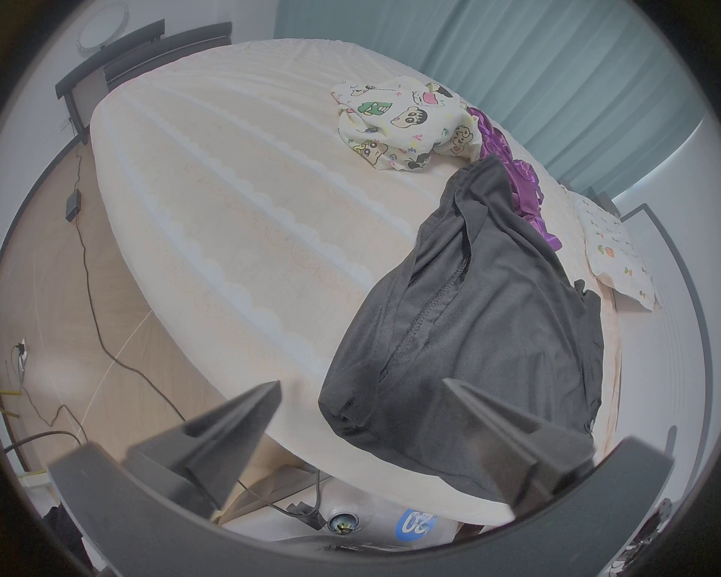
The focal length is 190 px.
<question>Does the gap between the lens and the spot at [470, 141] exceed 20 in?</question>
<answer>nope</answer>
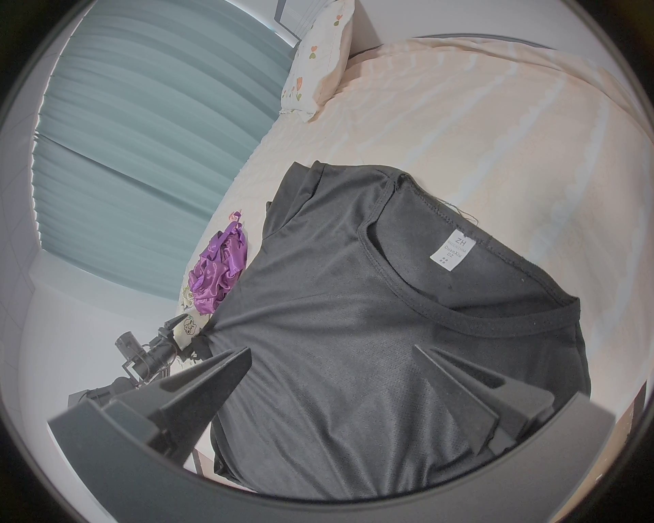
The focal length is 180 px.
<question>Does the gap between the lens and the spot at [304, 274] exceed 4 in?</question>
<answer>yep</answer>
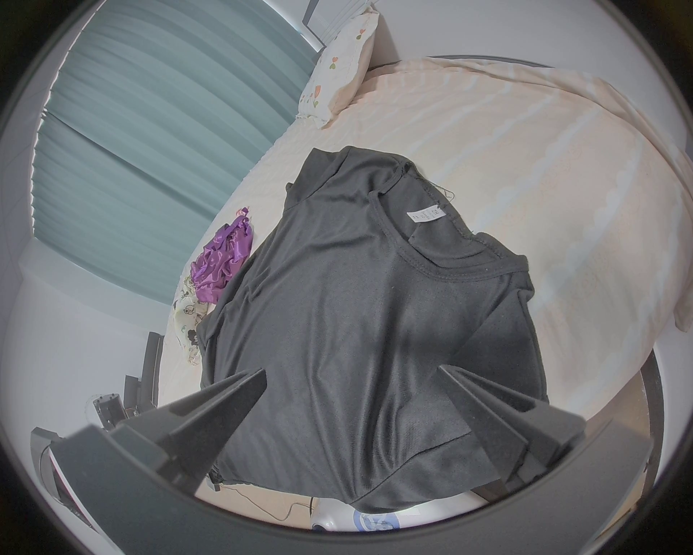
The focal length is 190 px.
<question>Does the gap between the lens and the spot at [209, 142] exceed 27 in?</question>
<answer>yep</answer>
